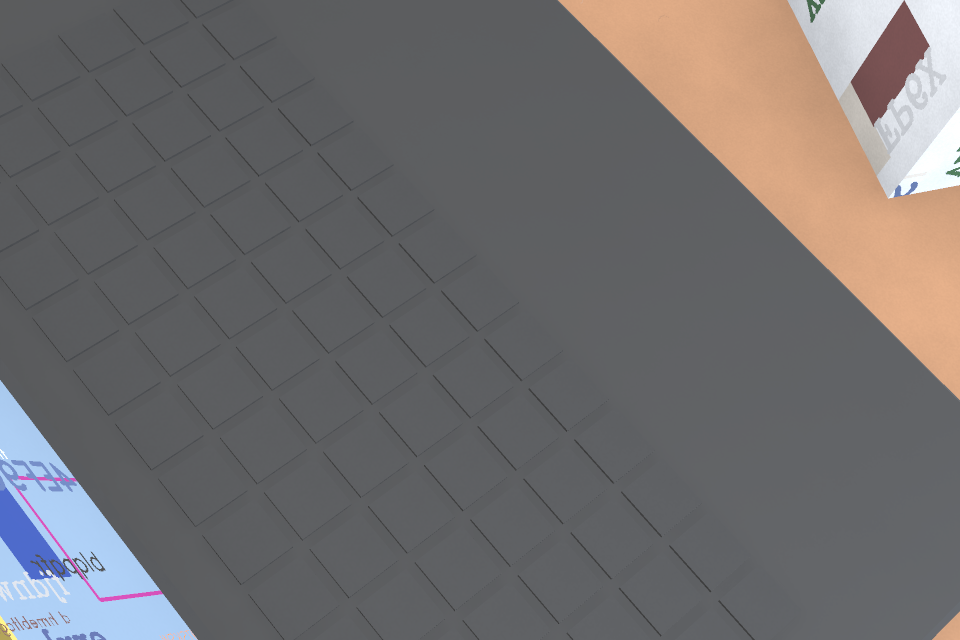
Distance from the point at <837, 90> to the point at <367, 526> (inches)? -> 9.0
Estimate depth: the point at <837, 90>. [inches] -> 18.4
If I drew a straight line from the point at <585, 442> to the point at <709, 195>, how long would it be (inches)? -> 3.8
